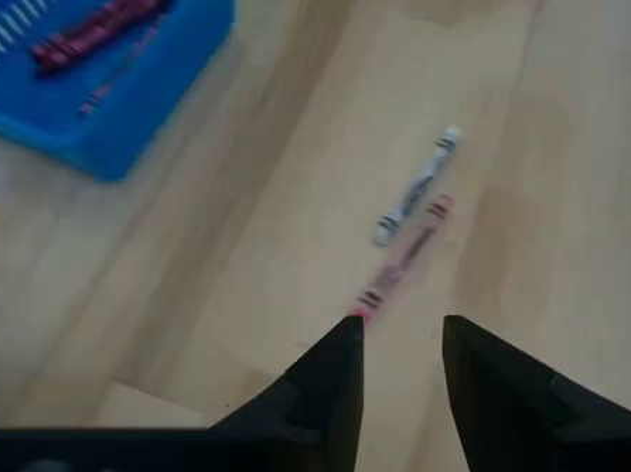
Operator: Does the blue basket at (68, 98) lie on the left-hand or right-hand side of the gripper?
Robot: Left
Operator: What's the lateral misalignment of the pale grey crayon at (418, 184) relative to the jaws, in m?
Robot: 0.016 metres right
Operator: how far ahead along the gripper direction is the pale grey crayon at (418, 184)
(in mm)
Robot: Approx. 150 millimetres
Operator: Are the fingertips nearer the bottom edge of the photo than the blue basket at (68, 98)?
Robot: Yes
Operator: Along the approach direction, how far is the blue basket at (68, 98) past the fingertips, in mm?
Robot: Approx. 158 millimetres
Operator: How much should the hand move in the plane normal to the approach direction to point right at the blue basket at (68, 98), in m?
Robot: 0.170 metres left and 0.053 metres up
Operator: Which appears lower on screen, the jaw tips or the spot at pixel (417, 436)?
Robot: The spot at pixel (417, 436)
